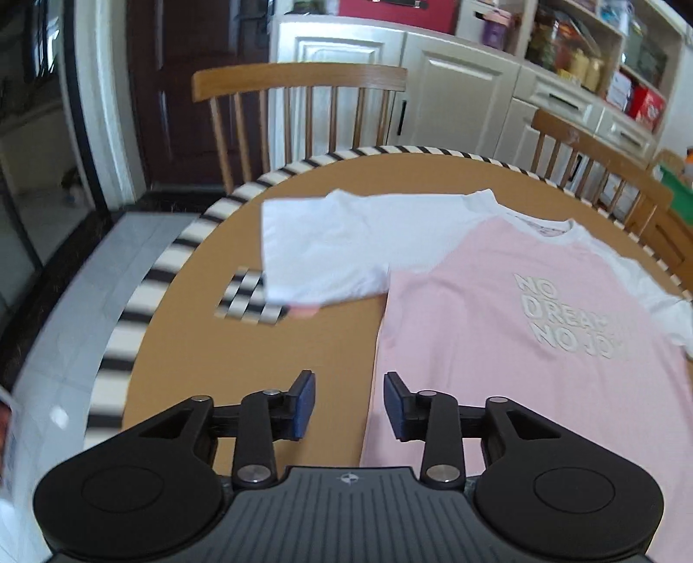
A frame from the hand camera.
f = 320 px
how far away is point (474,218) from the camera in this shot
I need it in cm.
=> about 38.2 cm
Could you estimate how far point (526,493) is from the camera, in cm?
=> about 5.0 cm
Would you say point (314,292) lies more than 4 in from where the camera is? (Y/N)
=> Y
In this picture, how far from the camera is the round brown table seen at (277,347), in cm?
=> about 23.0 cm
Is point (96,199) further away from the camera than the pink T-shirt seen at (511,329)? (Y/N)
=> Y
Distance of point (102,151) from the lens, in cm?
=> about 121.6 cm
